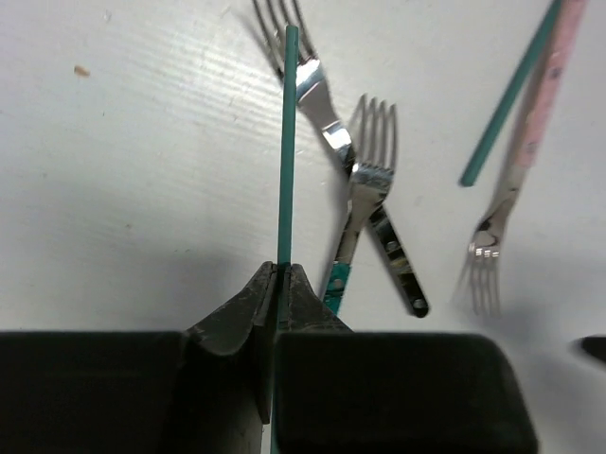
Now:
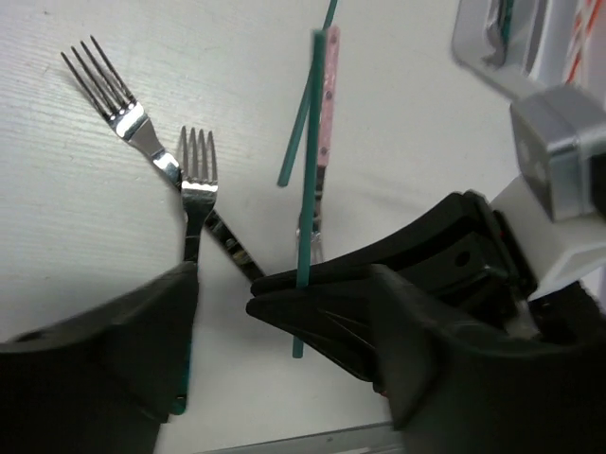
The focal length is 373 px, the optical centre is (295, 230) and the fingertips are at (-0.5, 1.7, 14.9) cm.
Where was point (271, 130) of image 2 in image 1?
[466, 111]
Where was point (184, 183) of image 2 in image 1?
[356, 166]
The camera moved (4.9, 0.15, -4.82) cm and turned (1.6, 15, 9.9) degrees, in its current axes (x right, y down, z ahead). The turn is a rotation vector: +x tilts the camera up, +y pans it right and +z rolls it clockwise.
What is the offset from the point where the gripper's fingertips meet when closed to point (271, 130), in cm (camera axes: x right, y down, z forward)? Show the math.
In image 1: (466, 111)
Lens distortion: small
Corrected for the turn = (466, 111) rotated by (-1.6, -15, -9.9) degrees = (338, 113)
Parallax in x = 338 − 271 = 67 px
Pixels from centre = 338 − 295 = 43 px
Depth = (focal length × move right − pixels from centre × move ahead) / parallax = (373 × 4.9 − 43 × (-4.82)) / 67 = (1827.7 − (-207.26)) / 67 = 2034.96 / 67 = 30.4 cm
Right of the camera = (x − centre x) × depth / focal length = (271 − 295) × 30.4 / 373 = -2.0 cm
Down from the camera = (y − centre y) × depth / focal length = (130 − 230) × 30.4 / 373 = -8.2 cm
From the fingertips = (right, down, depth) − fingertips = (-2.0, -8.2, 30.4) − (-0.5, 1.7, 14.9) = (-1.5, -9.9, 15.5) cm
Between the fingers? no
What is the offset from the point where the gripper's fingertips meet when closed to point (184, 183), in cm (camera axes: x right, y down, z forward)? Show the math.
In image 1: (356, 166)
Lens distortion: small
Corrected for the turn = (356, 166) rotated by (-1.6, -15, -9.9) degrees = (247, 176)
Parallax in x = 247 − 184 = 63 px
Pixels from centre = 247 − 295 = -48 px
Depth = (focal length × move right − pixels from centre × move ahead) / parallax = (373 × 4.9 − (-48) × (-4.82)) / 63 = (1827.7 − 231.36) / 63 = 1596.34 / 63 = 25.3 cm
Right of the camera = (x − centre x) × depth / focal length = (184 − 295) × 25.3 / 373 = -7.5 cm
Down from the camera = (y − centre y) × depth / focal length = (183 − 230) × 25.3 / 373 = -3.2 cm
From the fingertips = (right, down, depth) − fingertips = (-7.5, -3.2, 25.3) − (-0.5, 1.7, 14.9) = (-7.0, -4.9, 10.4) cm
Between the fingers? no
